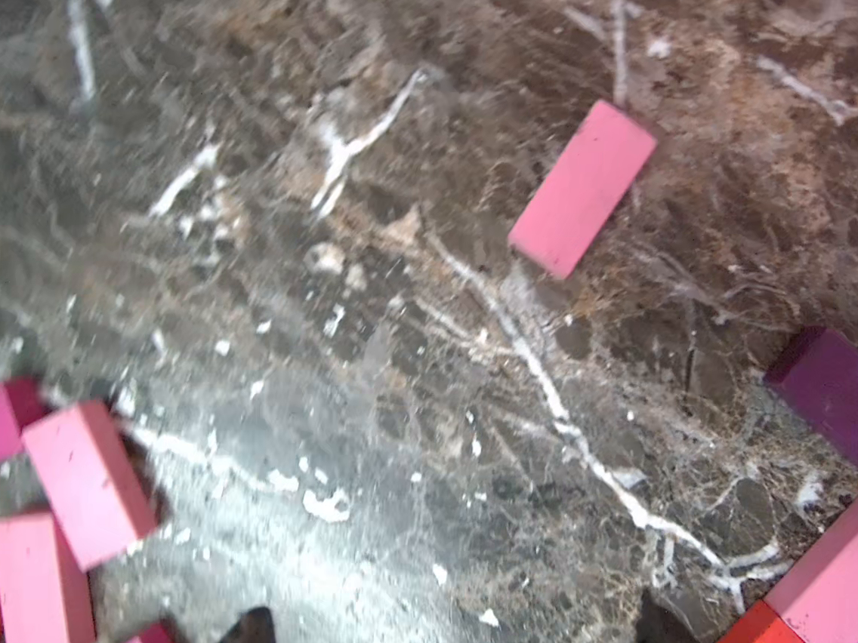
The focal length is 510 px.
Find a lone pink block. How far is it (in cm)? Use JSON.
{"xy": [581, 186], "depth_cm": 20.2}
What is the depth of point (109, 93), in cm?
22.3
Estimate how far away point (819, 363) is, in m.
0.200
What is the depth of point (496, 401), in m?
0.221
